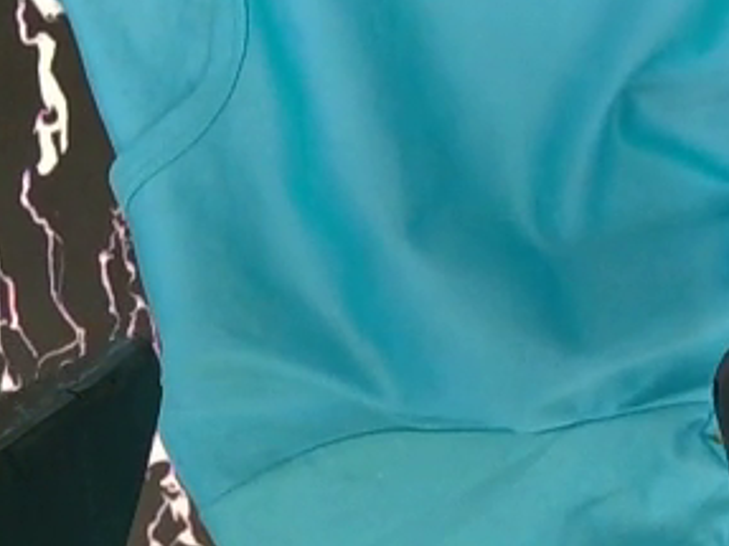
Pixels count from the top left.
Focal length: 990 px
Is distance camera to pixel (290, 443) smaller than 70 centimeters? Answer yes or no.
Yes
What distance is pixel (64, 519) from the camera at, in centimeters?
12.0 centimeters
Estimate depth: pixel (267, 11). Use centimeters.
33.2 centimeters
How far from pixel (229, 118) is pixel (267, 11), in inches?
1.5 inches
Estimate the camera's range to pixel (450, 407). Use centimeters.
30.7 centimeters
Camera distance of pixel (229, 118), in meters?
0.335 meters
